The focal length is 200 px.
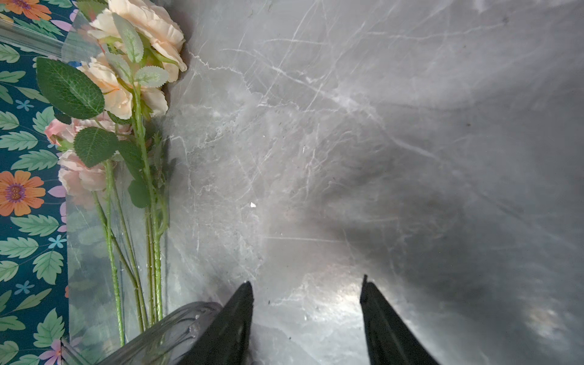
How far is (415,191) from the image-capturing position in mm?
106

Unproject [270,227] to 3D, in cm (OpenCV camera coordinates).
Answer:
(-2.7, 3.7, 15.7)

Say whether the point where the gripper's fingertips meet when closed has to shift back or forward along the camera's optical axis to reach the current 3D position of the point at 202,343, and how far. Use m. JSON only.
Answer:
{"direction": "back", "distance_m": 0.035}

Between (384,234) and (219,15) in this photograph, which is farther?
(219,15)

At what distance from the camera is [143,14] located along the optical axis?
179 mm

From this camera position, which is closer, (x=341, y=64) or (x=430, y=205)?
(x=430, y=205)

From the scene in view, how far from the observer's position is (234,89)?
7.12 inches

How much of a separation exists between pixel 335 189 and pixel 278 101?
77mm

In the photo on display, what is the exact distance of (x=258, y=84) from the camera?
0.165 metres

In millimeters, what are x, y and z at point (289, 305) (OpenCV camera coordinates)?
(-11, 87, 147)

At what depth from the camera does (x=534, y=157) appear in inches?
3.29

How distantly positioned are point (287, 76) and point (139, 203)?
210mm

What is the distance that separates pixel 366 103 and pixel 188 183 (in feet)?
0.637

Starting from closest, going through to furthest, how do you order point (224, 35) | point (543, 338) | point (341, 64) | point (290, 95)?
point (543, 338)
point (341, 64)
point (290, 95)
point (224, 35)

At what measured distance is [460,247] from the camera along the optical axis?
96 millimetres

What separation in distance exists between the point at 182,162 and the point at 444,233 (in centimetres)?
24.1

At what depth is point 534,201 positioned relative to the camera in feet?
0.273

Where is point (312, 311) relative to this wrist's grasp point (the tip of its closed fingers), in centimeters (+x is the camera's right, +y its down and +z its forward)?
(0.6, 3.4, 4.3)

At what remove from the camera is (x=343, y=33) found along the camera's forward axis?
128 mm

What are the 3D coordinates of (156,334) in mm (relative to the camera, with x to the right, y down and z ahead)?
(-109, 108, 149)

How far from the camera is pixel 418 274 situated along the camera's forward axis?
0.343 feet

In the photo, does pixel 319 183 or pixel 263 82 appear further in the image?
pixel 263 82

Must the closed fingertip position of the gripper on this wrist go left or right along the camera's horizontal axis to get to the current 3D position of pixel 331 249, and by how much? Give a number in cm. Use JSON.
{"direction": "right", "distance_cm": 1.8}

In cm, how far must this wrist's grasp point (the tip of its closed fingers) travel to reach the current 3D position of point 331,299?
4.6

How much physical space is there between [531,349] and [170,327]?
0.211 meters

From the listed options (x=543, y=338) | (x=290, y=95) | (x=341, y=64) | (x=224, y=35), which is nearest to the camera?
(x=543, y=338)

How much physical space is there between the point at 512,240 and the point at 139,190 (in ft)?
0.996
